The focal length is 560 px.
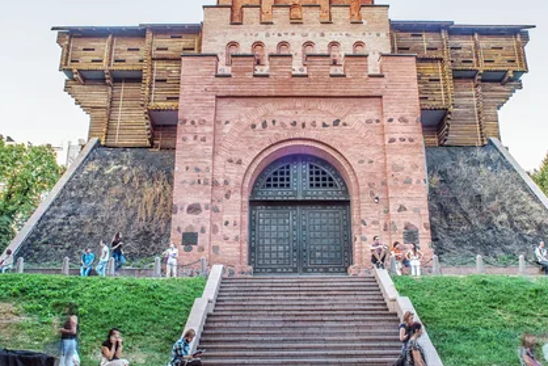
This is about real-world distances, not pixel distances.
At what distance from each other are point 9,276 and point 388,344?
11.0 meters

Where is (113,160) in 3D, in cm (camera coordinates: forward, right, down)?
(2798, -799, -113)

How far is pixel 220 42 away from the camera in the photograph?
24977 mm

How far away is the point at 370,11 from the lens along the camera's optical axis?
24836 millimetres

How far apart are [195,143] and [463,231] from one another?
1182 centimetres

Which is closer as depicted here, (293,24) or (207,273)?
(207,273)

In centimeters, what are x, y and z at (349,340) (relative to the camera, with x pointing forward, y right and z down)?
(1282, 172, 358)

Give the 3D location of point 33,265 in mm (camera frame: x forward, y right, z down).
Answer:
(21720, -9155, 3125)

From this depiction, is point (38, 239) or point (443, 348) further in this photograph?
point (38, 239)

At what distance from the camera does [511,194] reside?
998 inches

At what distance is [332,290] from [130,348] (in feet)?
19.2

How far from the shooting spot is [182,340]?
35.8 ft

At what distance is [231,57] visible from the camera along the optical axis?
2245 cm

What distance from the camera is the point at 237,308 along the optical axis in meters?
14.5

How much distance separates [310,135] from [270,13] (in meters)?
7.64

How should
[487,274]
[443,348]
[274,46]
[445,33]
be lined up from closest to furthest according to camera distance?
[443,348] → [487,274] → [274,46] → [445,33]

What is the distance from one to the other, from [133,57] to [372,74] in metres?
14.1

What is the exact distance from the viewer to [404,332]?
8.50 m

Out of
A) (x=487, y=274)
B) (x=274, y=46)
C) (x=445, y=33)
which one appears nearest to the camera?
(x=487, y=274)

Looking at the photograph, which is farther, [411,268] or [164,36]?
[164,36]

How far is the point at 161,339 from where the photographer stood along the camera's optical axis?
1291 cm

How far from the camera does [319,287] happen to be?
16.0 metres

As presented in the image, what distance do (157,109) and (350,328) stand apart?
56.4 feet
